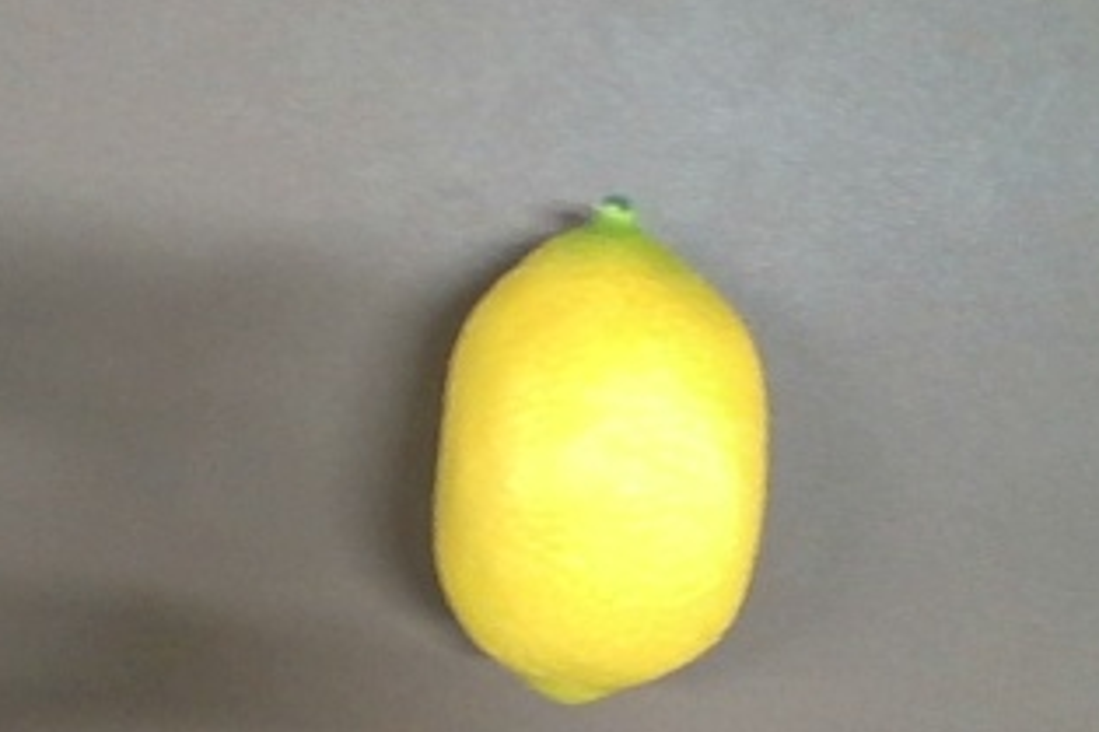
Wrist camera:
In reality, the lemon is 5.6 centimetres wide.
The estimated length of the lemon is 9.1 centimetres.
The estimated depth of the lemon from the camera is 22.6 centimetres.
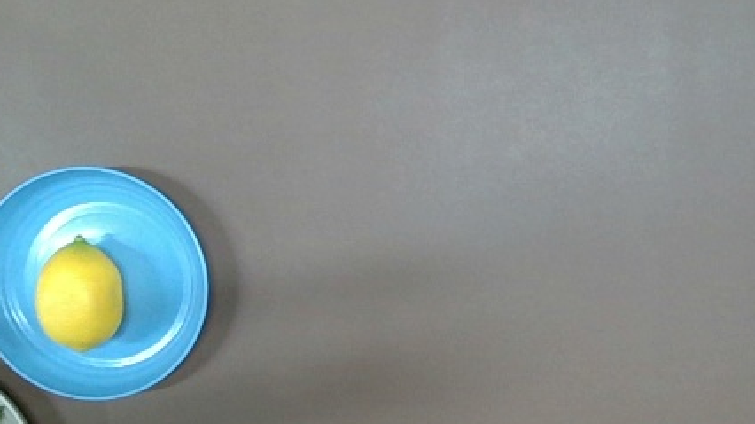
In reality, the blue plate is 19.8 centimetres wide.
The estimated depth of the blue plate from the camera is 58.4 centimetres.
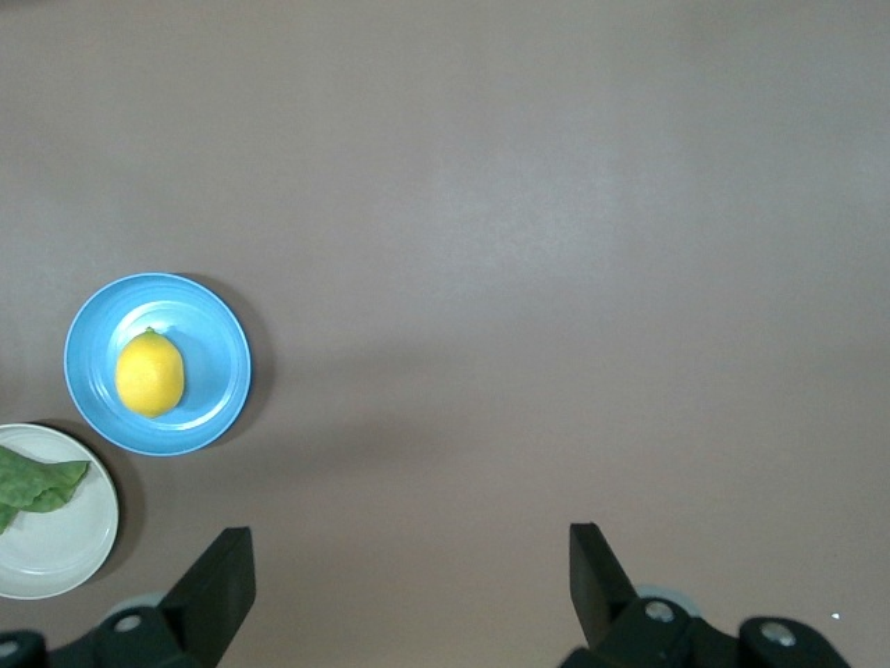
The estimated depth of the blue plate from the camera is 58.4 centimetres.
